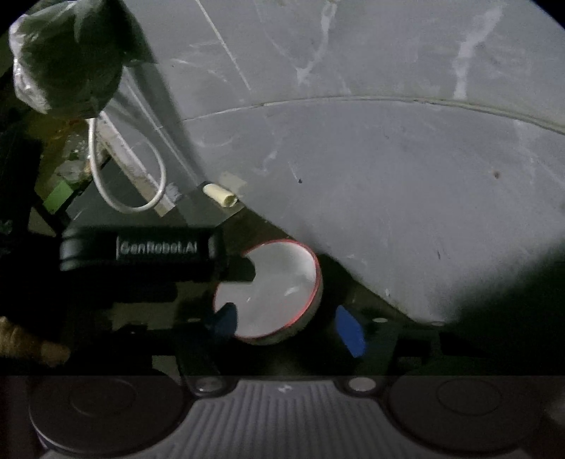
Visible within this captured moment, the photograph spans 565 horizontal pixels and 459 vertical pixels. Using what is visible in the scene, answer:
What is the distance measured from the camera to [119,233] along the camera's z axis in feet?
0.320

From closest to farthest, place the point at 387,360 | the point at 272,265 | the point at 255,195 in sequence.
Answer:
the point at 387,360 → the point at 272,265 → the point at 255,195

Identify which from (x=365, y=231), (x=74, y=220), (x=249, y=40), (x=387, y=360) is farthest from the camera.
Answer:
(x=74, y=220)

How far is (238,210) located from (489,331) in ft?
1.027

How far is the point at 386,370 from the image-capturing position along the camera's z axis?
0.061 meters

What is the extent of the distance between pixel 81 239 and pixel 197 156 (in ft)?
1.129

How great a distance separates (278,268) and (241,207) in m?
0.193

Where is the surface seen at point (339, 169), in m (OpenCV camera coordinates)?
(0.024, -0.035, 0.117)

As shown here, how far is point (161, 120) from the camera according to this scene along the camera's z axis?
433 mm

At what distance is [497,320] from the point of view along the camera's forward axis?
0.084 meters

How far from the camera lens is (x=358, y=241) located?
0.155m

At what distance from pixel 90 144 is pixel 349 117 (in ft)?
1.995

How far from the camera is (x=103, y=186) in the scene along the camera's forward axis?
480 millimetres

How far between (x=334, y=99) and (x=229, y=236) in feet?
0.812

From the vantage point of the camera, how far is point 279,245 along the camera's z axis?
0.581 ft

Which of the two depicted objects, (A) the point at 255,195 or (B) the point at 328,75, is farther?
(A) the point at 255,195

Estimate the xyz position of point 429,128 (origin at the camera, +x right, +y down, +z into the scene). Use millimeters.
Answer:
(40, -33, 61)

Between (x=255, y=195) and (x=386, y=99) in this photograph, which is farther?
(x=255, y=195)

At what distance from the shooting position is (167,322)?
24.9 cm

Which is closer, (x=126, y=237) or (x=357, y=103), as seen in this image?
(x=357, y=103)

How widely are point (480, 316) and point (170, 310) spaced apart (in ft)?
0.915

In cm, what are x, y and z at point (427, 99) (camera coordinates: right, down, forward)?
(3.7, -3.9, 5.4)

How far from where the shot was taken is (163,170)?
58.1cm
